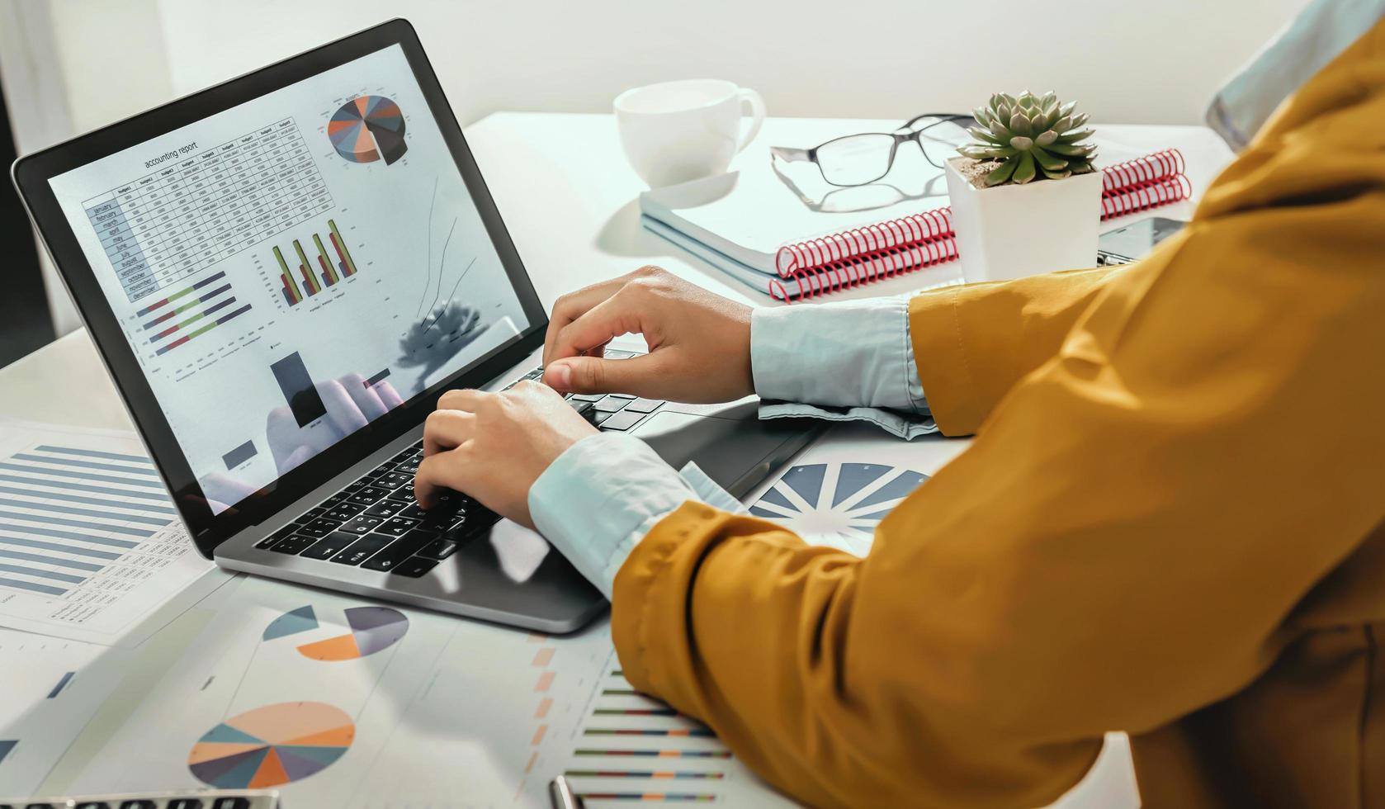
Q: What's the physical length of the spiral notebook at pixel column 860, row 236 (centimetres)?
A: 31.8 centimeters
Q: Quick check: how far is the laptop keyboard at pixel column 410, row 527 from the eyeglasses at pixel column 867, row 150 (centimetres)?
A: 50.3 centimeters
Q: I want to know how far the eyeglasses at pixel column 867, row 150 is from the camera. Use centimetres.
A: 110.6 centimeters
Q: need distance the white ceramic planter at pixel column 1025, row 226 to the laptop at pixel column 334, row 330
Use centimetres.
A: 35.4 centimeters
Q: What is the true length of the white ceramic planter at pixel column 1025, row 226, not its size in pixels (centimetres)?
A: 7.6 centimeters
